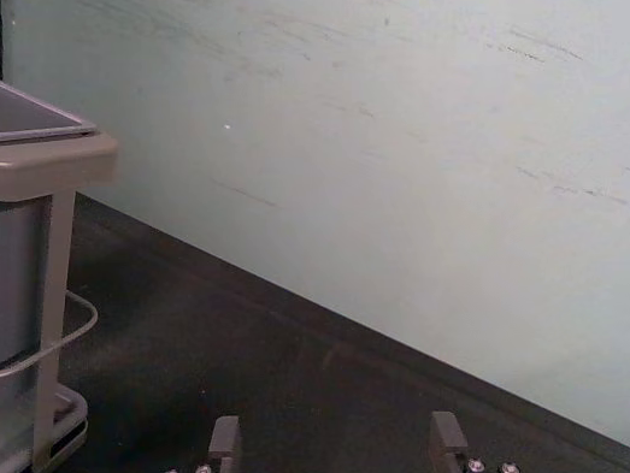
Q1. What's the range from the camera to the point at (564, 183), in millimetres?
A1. 620

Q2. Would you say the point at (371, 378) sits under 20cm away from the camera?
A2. no

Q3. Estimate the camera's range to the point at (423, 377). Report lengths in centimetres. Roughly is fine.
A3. 38

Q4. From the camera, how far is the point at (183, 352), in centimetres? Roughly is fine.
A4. 33

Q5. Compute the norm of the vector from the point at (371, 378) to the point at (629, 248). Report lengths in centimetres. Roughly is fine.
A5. 46

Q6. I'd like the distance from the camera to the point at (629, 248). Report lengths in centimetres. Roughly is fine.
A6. 62

